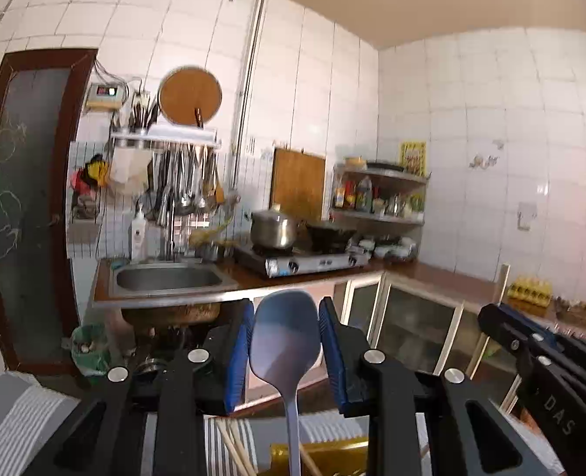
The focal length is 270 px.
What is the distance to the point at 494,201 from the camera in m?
1.468

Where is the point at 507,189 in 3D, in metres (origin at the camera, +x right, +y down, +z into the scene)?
(1.457, -0.333, 1.381)

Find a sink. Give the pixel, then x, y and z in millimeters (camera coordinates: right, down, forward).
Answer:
(167, 278), at (-537, 172, 1059)

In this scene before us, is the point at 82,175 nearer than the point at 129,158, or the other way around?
the point at 82,175

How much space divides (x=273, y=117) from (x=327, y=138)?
487 millimetres

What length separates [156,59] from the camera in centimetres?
110.2

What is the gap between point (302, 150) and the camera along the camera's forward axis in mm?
1794

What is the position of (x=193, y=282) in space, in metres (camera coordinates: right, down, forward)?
(-0.405, 0.184, 1.043)

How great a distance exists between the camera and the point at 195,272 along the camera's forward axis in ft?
3.864

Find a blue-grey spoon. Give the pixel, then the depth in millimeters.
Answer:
[285,346], 108 millimeters

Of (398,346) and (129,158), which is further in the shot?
(398,346)

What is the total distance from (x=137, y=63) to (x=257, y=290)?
4.415 feet

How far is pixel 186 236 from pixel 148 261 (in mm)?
252

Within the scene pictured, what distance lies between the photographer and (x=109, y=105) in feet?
3.252

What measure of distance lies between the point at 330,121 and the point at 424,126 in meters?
0.785

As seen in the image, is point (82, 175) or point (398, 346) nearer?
point (82, 175)

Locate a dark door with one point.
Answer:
[27,206]

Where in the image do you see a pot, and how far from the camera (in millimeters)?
(277, 228), 1296 millimeters

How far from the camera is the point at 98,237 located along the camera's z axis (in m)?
1.122

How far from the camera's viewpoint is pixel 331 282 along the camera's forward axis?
1.312 m

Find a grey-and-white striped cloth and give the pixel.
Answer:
(15, 433)

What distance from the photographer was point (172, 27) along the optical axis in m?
1.092
